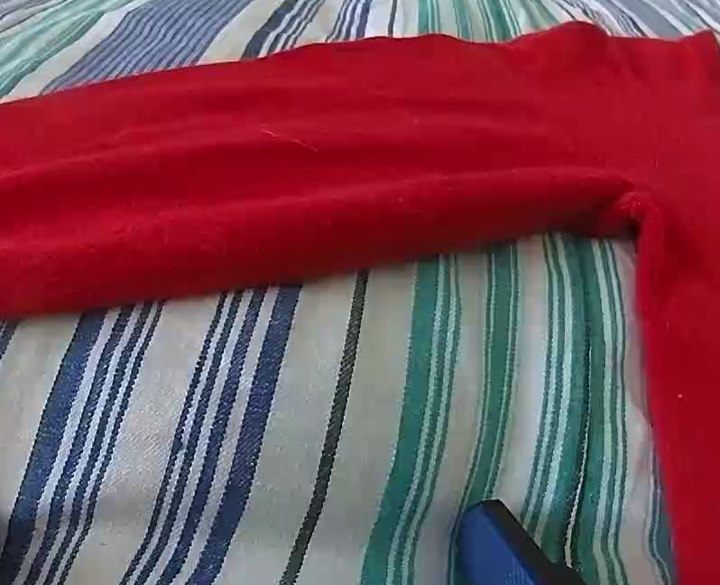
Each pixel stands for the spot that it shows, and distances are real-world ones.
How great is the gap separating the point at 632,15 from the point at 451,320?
1.270 ft

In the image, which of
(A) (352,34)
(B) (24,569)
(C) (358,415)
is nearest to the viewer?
(B) (24,569)

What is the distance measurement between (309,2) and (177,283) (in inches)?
8.63

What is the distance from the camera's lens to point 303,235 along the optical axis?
0.395 feet

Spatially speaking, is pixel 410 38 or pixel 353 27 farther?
pixel 353 27

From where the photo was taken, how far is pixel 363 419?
10.1cm

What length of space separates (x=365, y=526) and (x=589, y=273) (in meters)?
0.090

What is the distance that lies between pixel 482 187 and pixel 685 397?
0.070 m

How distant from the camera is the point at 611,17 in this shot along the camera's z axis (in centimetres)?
34.6

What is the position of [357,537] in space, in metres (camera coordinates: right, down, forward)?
(0.001, 0.040, 0.085)

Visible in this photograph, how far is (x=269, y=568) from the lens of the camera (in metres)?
0.080

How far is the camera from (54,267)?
108mm

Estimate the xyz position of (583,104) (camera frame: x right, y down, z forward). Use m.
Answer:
(0.090, -0.072, 0.197)

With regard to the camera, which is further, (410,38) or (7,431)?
(410,38)

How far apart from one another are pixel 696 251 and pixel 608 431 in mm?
68

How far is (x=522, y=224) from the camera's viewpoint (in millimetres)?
139

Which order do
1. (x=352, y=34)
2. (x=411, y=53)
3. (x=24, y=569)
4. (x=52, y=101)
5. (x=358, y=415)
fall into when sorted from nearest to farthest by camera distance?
(x=24, y=569), (x=358, y=415), (x=52, y=101), (x=411, y=53), (x=352, y=34)

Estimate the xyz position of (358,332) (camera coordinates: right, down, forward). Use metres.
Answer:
(0.000, 0.008, 0.114)

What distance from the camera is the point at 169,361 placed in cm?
10.3

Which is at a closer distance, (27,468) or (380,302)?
(27,468)

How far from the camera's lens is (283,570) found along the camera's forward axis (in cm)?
8.0

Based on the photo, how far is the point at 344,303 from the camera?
0.391ft

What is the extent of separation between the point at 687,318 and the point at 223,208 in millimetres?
118
